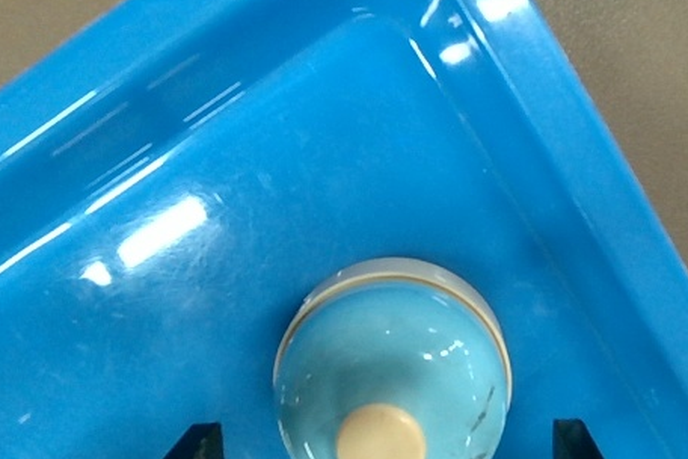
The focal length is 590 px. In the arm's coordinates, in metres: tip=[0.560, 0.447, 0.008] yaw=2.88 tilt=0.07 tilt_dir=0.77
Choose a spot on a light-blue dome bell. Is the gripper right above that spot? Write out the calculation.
Light-blue dome bell: pixel (393, 385)
Spot straight below the gripper: (387, 433)
Gap right in the picture ≈ 0.005 m
Gap up in the picture ≈ 0.028 m
Picture right, in the arm's axes = (cos(yaw), sin(yaw)) = (cos(2.88), sin(2.88)) = (-0.966, 0.259)
Picture up, in the arm's axes = (-sin(yaw), cos(yaw)) = (-0.259, -0.966)
Move = gap right × picture right + gap up × picture up = 0.005 × (-0.966, 0.259) + 0.028 × (-0.259, -0.966) = (-0.012, -0.026) m
New position = tip + move = (0.560, 0.447) + (-0.012, -0.026) = (0.548, 0.421) m
Length of the move = √((-0.012)² + (-0.026)²) = 0.029 m
Lined up (within 0.02 m)? 0.029 ≥ 0.02, so no
